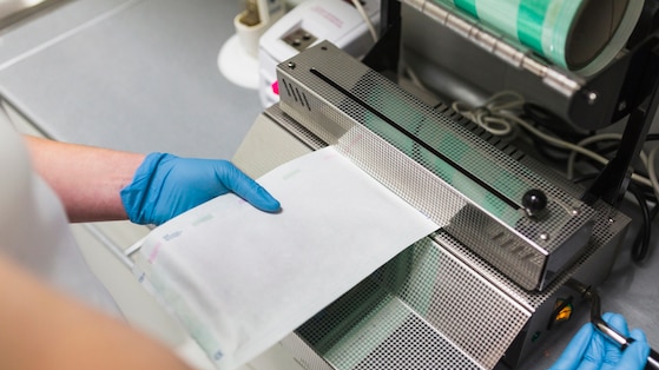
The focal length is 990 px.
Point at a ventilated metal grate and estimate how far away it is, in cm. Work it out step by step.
Location: (436, 165)
Endpoints: (281, 64), (573, 257)
Apparent size = sqrt((573 - 281)**2 + (257 - 64)**2) = 350 px
Actual size ~ 36.7 cm
Distance = focal length * actual size / apparent size = 990 * 36.7 / 350 = 103.8 cm
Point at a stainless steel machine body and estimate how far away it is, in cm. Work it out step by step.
Location: (455, 263)
Endpoints: (321, 47), (519, 362)
Apparent size = sqrt((519 - 321)**2 + (362 - 47)**2) = 372 px
Actual size ~ 37.9 cm
Distance = focal length * actual size / apparent size = 990 * 37.9 / 372 = 100.9 cm
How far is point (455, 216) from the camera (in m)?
1.01
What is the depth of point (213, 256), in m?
0.99
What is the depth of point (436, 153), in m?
1.04
